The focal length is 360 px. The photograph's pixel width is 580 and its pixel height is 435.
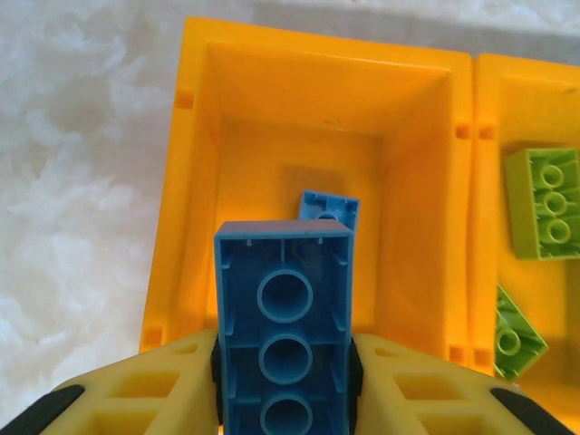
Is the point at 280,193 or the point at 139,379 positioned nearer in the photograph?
the point at 139,379

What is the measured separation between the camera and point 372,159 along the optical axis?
0.218m

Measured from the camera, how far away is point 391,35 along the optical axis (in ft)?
0.758

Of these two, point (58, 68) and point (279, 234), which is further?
point (58, 68)

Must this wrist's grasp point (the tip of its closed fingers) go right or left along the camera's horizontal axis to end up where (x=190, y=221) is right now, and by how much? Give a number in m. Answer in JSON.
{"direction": "left", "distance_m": 0.039}

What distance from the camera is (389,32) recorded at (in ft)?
0.758

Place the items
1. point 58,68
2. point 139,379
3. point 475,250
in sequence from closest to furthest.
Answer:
1. point 139,379
2. point 475,250
3. point 58,68

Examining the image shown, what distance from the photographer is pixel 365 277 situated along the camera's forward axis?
21.1 cm

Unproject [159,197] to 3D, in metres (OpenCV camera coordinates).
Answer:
(-0.073, -0.014, 0.209)

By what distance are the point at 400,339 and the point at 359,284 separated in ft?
0.149

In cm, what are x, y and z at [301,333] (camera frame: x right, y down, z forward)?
(0.4, 2.7, 8.5)

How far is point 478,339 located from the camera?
13.5 cm

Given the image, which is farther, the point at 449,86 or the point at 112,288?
the point at 112,288

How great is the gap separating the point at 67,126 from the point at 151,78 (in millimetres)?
57

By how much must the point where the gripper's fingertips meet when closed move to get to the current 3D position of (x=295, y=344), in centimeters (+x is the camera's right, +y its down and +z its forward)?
(0.2, -0.3, -0.3)

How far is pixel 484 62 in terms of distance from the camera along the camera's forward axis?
147mm

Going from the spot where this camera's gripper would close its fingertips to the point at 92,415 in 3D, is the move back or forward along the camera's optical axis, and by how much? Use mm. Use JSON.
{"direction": "back", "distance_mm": 37}

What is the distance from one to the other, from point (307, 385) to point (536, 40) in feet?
0.909

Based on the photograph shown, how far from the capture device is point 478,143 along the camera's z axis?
144mm

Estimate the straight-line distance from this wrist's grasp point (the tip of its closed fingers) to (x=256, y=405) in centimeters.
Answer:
1.5

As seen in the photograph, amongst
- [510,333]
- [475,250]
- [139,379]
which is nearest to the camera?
[139,379]

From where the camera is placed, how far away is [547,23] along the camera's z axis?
0.241 m

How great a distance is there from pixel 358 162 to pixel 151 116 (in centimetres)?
12.8

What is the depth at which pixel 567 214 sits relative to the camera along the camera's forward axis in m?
0.206

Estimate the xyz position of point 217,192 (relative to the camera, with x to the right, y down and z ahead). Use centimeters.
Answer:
(-3.9, -1.6, 20.9)

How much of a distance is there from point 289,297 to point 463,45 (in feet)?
0.757

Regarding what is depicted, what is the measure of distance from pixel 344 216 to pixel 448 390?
0.435ft
